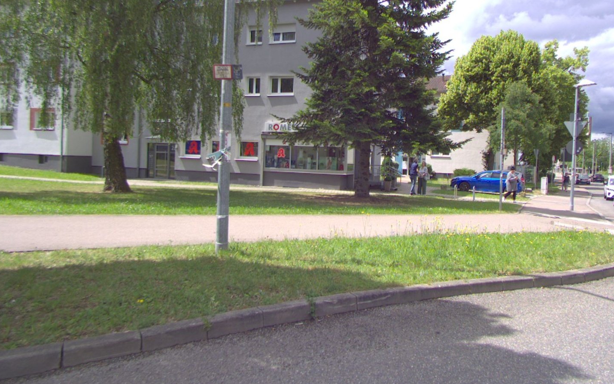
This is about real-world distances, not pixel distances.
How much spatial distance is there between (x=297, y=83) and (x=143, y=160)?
1074 centimetres

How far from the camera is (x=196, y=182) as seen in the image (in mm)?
23172

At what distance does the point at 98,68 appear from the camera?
45.0 ft

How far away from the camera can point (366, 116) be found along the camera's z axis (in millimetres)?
14773

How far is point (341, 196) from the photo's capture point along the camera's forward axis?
56.3 feet

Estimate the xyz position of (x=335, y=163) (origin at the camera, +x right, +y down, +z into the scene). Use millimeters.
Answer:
(1502, -1466, 22270)

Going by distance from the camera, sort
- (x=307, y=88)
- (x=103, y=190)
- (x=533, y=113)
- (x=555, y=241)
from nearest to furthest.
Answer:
1. (x=555, y=241)
2. (x=103, y=190)
3. (x=307, y=88)
4. (x=533, y=113)

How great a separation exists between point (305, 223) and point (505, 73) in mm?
33270

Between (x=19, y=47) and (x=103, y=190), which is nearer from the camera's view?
(x=19, y=47)

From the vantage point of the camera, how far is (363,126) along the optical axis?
14.5 metres

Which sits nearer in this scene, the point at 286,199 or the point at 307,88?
the point at 286,199

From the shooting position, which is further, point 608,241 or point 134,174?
point 134,174

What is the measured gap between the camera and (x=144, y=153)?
26.3 metres

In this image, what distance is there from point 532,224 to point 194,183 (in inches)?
659

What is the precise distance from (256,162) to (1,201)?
14077 millimetres

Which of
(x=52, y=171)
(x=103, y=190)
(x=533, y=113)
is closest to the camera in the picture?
(x=103, y=190)

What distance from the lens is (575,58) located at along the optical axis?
49.0m

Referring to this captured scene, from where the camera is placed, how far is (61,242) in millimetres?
6552

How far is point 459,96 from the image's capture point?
3727 cm

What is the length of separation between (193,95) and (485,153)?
36.1m

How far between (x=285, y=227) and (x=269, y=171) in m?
15.0

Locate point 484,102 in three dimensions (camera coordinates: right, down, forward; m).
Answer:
(15.42, -7.45, 35.91)

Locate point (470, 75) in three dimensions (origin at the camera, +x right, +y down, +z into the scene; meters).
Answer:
(14.81, -10.15, 37.37)
